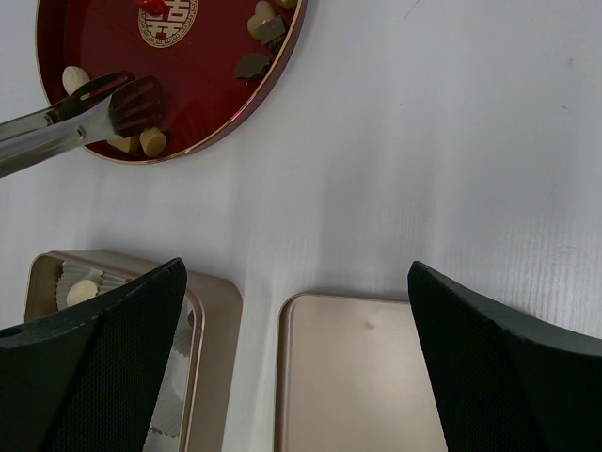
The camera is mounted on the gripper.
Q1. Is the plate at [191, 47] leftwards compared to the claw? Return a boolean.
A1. true

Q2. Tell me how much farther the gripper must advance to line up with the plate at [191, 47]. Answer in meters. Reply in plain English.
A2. Something like 0.255 metres.

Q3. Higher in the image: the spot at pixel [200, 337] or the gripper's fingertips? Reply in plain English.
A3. The gripper's fingertips are higher in the image.

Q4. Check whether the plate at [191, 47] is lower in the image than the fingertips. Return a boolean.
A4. False.

